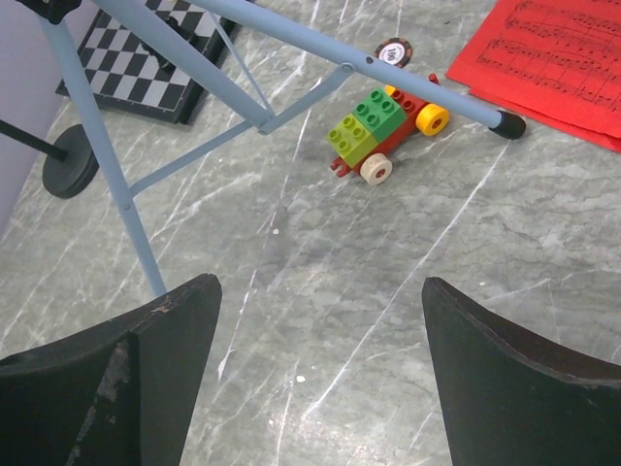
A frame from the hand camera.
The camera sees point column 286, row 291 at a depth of 15.6 inches.
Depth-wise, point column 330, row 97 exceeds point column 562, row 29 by 4.1 inches.
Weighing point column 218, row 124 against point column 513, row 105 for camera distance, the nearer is point column 513, row 105.
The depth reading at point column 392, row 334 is 13.2 inches.
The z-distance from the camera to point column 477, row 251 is 12.7 inches.
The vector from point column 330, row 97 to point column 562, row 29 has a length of 8.6 inches.
